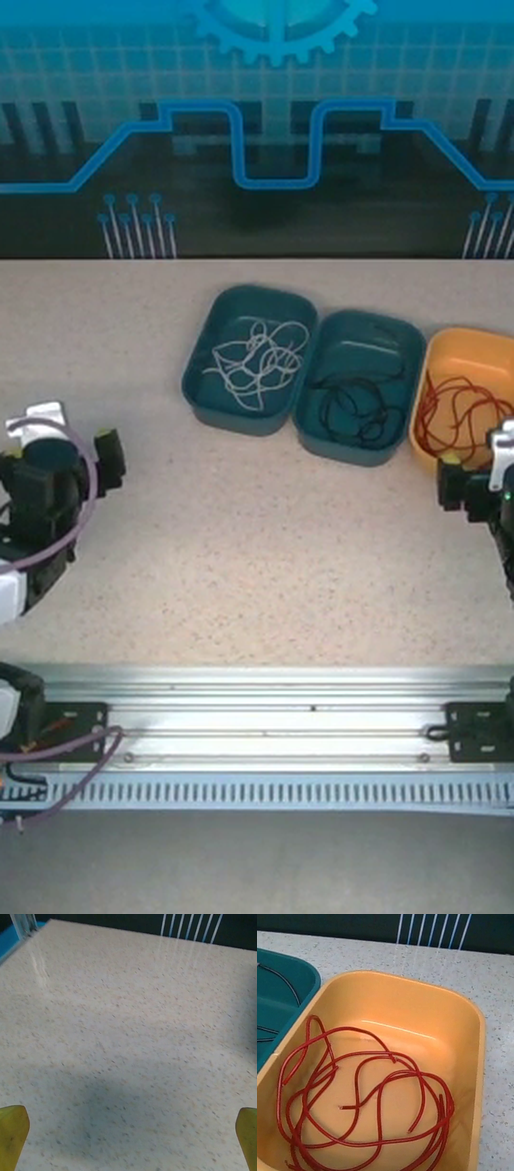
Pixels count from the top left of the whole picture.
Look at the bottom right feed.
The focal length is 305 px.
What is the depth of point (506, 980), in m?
0.471
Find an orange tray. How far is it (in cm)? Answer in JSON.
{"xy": [464, 1047], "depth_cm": 31.1}
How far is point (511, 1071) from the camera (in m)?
0.344
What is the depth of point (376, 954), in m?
0.485
